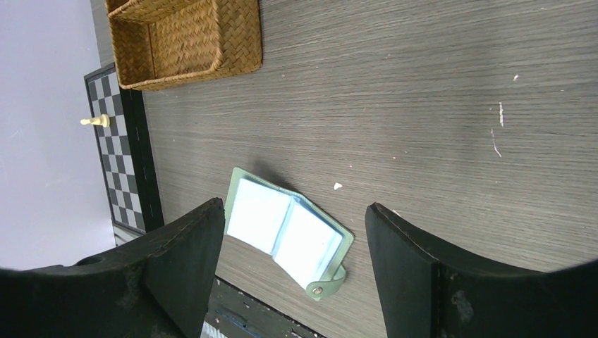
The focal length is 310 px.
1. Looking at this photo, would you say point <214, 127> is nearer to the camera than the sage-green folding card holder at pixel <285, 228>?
No.
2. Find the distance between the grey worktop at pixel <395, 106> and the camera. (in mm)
258 mm.
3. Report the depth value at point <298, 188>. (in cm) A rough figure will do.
35 cm.
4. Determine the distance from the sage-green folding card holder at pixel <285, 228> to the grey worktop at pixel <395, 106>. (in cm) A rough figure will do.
19 cm.
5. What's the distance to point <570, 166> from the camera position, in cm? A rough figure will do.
19 cm.
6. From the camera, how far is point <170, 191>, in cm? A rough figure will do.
54 cm.
